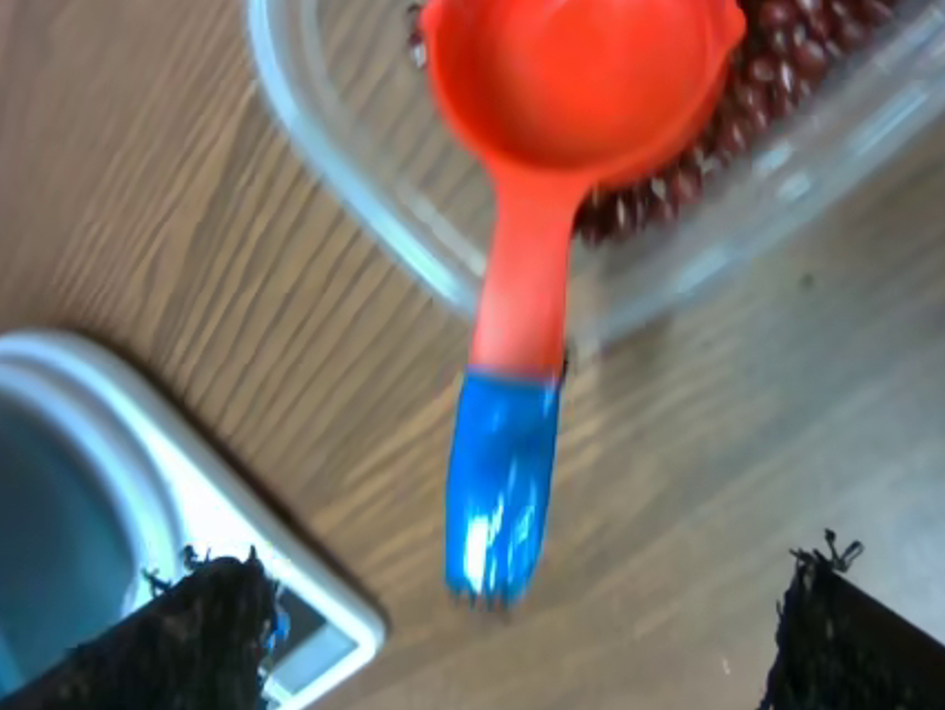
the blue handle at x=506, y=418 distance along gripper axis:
6 cm
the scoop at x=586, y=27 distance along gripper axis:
11 cm
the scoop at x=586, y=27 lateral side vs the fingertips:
Right
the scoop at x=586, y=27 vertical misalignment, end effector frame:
Up: 7 cm
